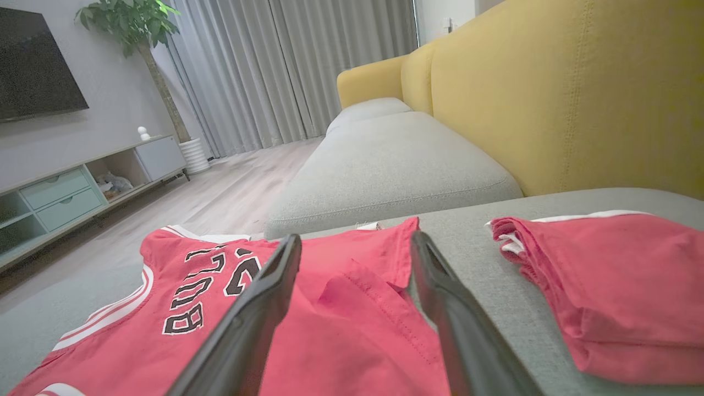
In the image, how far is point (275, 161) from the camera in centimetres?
270.7

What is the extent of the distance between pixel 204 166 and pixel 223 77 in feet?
3.837

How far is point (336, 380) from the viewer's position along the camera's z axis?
15.5 centimetres

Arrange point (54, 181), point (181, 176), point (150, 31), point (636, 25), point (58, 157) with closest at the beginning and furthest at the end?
point (636, 25) → point (54, 181) → point (58, 157) → point (150, 31) → point (181, 176)

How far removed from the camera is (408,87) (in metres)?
1.966

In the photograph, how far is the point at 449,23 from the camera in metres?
1.852

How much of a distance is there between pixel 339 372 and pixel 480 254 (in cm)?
18.6

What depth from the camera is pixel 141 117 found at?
2.689m

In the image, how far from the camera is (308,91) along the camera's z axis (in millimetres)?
3336

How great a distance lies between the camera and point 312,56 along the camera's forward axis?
3.167 meters

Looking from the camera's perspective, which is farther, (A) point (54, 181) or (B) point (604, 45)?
(A) point (54, 181)

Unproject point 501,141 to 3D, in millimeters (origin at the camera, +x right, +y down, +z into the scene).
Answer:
(348, -186, 629)

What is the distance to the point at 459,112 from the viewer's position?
0.939 metres

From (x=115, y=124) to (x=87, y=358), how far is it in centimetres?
306.4

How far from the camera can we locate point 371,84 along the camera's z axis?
250.9 centimetres

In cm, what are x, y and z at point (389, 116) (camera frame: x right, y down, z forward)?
(17.8, -50.1, 130.9)

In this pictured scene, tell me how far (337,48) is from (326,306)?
3558 mm

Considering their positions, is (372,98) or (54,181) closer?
(54,181)

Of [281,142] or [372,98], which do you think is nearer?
[372,98]

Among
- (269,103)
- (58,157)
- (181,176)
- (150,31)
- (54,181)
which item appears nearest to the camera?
(54,181)

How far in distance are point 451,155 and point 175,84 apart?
3.778 metres

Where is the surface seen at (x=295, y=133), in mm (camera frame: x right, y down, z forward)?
(-749, -1145, 3581)

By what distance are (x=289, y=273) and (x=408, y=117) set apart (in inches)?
49.37
